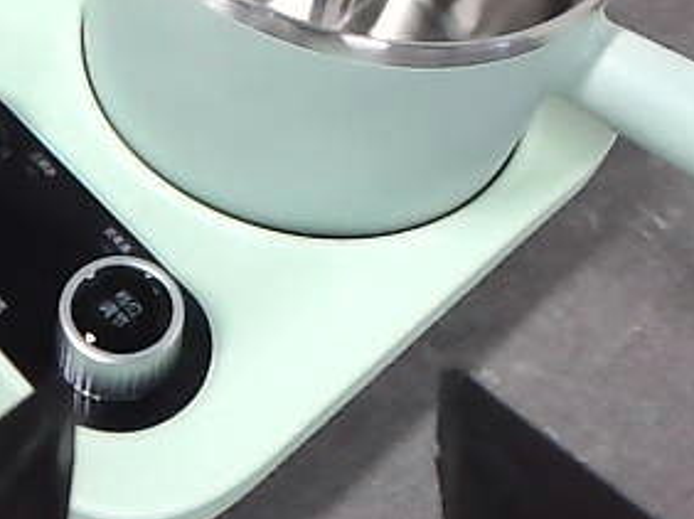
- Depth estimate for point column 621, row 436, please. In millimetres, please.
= 392
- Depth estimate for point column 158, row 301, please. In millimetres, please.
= 291
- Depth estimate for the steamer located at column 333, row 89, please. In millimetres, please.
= 278
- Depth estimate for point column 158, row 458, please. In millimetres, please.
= 289
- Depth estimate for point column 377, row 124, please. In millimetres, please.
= 291
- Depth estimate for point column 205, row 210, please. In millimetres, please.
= 332
